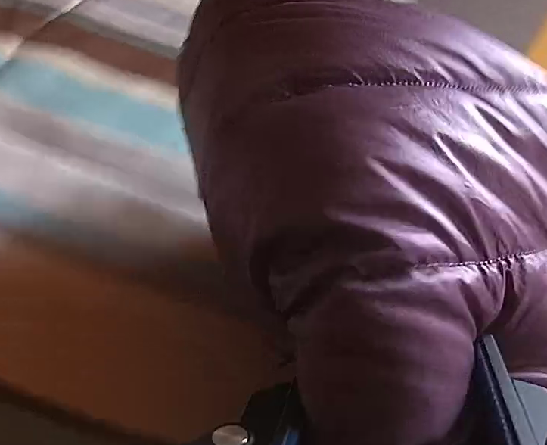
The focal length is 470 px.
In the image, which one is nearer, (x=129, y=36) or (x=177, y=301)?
(x=177, y=301)

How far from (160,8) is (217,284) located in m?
0.316

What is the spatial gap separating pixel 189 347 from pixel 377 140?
0.169 m

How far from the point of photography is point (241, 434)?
8.3 centimetres

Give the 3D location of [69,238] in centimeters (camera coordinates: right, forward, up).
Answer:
(-11.8, 25.1, -0.8)

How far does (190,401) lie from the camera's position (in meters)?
0.216

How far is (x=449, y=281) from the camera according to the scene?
0.097 metres

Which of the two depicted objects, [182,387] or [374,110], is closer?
[374,110]

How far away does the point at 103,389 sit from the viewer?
0.205 meters

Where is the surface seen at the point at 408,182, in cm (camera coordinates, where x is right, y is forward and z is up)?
(3.0, 10.1, 0.9)

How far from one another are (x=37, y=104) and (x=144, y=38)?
0.131 m

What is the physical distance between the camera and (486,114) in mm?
123

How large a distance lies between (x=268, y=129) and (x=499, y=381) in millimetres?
78

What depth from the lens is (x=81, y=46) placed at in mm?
361

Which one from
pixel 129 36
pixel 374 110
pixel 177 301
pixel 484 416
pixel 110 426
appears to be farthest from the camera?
pixel 129 36

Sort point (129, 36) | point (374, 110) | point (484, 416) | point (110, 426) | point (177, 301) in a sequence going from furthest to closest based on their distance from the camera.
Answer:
point (129, 36)
point (177, 301)
point (110, 426)
point (374, 110)
point (484, 416)

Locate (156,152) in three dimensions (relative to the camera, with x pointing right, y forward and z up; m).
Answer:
(-0.081, 0.313, 0.047)

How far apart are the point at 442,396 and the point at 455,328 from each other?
16 millimetres

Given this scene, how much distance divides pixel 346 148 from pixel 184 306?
0.565 ft

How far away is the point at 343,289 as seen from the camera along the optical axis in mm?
92

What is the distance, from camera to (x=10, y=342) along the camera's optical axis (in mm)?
202

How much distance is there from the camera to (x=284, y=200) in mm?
102
